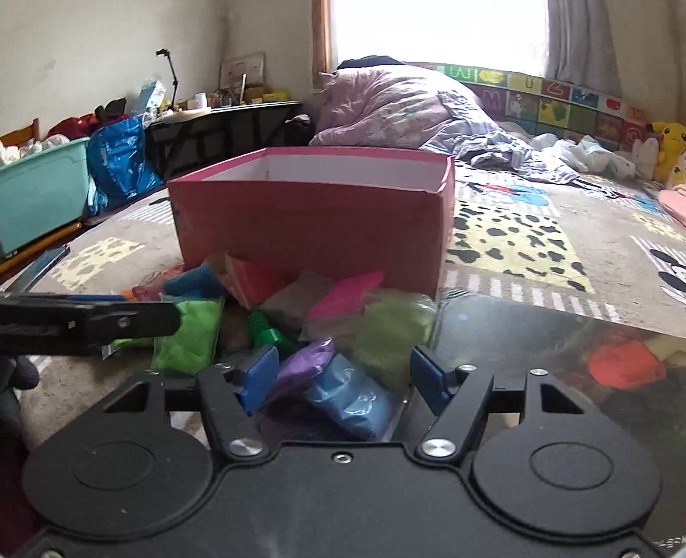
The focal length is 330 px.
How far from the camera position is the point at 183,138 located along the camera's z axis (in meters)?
1.221

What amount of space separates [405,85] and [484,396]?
1387mm

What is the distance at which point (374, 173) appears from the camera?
16.45 inches

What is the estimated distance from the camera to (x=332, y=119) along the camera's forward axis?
50.32 inches

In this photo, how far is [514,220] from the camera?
0.472 meters

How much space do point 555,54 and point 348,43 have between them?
1179mm

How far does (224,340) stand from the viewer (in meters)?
0.238

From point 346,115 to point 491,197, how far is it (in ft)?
2.835

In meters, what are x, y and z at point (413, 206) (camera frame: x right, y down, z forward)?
(0.050, -0.051, 0.223)

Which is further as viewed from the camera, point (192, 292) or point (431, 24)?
point (431, 24)

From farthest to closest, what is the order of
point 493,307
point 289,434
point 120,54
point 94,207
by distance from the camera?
point 120,54, point 94,207, point 493,307, point 289,434

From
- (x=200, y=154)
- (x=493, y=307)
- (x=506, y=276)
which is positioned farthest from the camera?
(x=200, y=154)

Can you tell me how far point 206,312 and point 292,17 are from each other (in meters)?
2.142

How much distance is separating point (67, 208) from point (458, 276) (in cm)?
125.7

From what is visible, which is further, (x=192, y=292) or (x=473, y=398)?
(x=192, y=292)

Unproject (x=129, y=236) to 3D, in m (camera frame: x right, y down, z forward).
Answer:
(-0.358, -0.071, 0.457)

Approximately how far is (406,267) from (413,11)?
185.6 centimetres

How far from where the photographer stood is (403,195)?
0.728ft

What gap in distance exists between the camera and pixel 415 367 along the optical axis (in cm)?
11.8

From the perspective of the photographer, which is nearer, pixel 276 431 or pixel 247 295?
pixel 276 431

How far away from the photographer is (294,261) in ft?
0.910

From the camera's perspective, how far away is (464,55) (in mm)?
1345

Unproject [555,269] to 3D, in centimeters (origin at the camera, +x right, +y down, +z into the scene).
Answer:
(26.0, -1.1, 33.7)
